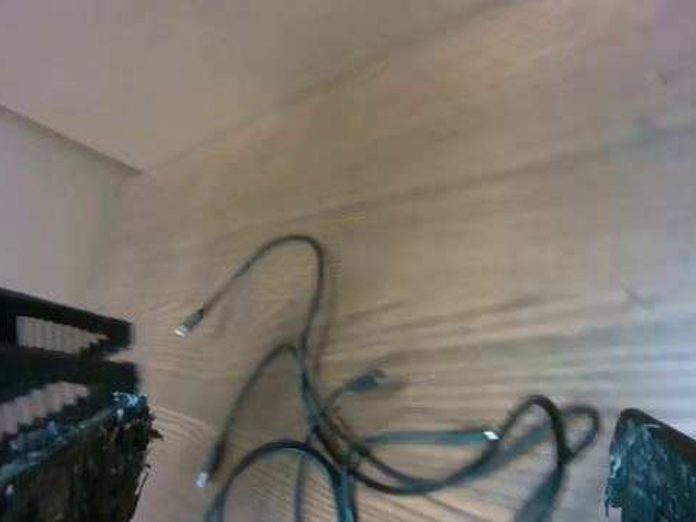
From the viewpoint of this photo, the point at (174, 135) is 0.74 meters away.
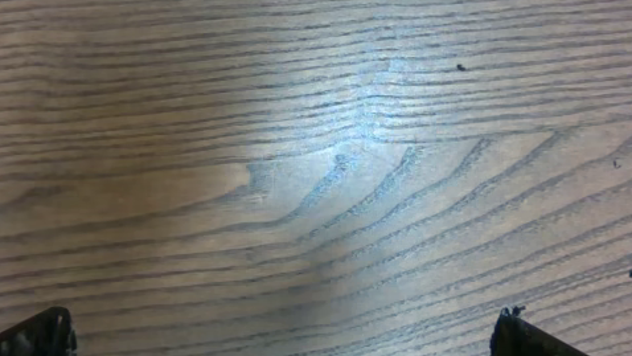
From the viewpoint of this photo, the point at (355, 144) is 0.18 meters away.
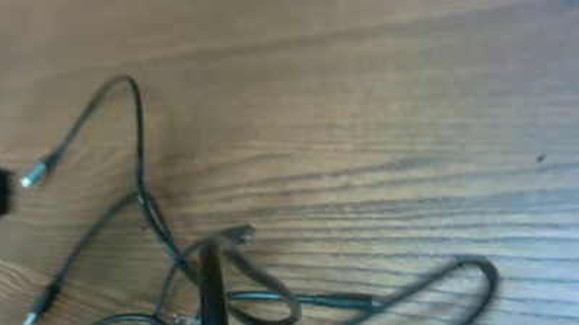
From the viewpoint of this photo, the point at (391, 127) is 0.30 meters away.
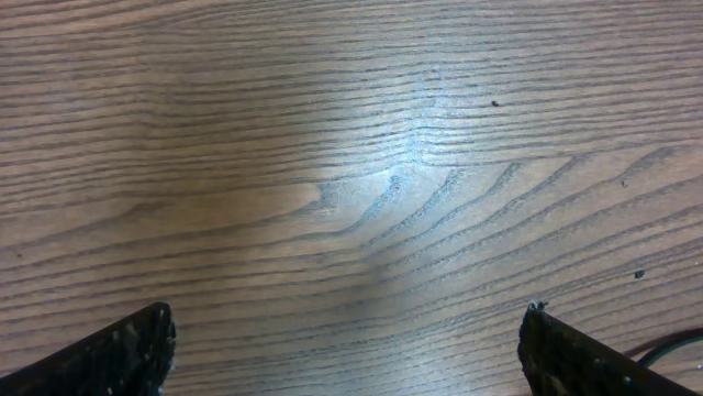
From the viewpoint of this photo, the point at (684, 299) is 0.19 meters away.
